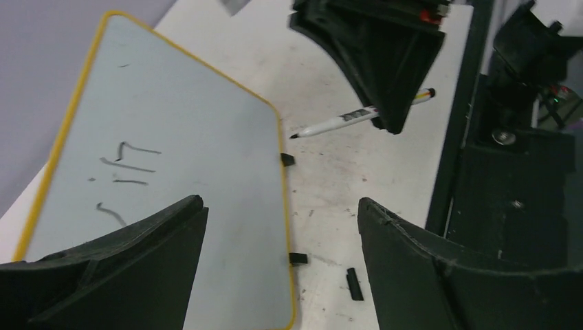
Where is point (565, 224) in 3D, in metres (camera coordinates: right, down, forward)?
(0.354, 0.072, 0.378)

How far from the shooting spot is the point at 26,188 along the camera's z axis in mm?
576

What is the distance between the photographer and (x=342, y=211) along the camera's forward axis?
0.439 m

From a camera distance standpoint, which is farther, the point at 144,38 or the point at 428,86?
the point at 428,86

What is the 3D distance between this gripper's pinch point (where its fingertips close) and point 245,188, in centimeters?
24.4

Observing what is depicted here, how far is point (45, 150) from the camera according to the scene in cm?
60.5

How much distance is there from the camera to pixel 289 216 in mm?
450

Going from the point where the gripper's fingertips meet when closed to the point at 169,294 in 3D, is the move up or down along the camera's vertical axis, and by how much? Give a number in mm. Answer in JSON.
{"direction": "down", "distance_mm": 28}

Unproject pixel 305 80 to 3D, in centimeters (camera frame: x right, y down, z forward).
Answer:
(3.0, -16.9, 57.1)

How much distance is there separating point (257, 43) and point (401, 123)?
494 millimetres

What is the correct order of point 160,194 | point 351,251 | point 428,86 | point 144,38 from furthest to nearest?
point 428,86 → point 351,251 → point 144,38 → point 160,194

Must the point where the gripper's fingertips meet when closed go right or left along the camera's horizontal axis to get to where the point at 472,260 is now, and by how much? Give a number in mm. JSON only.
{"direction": "right", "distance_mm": 50}

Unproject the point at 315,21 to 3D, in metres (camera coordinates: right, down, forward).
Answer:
(0.017, -0.099, 0.199)

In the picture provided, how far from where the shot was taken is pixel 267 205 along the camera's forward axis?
0.406m

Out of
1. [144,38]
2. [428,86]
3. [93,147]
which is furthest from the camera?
[428,86]

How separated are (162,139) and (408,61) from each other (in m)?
0.252

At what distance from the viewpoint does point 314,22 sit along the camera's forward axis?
0.200 metres

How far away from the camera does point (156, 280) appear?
9.6 centimetres

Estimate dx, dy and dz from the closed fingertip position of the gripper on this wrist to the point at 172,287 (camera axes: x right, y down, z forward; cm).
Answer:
(-3.8, 2.7, -4.0)

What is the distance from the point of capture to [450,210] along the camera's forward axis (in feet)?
1.358

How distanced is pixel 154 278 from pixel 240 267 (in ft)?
0.811

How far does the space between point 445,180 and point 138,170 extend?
1.323 ft

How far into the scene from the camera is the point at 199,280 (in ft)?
0.947

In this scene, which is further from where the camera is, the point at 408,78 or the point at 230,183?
the point at 230,183

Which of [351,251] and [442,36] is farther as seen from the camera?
[351,251]

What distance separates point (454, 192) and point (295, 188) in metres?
0.232

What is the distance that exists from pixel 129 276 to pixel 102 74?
11.45 inches
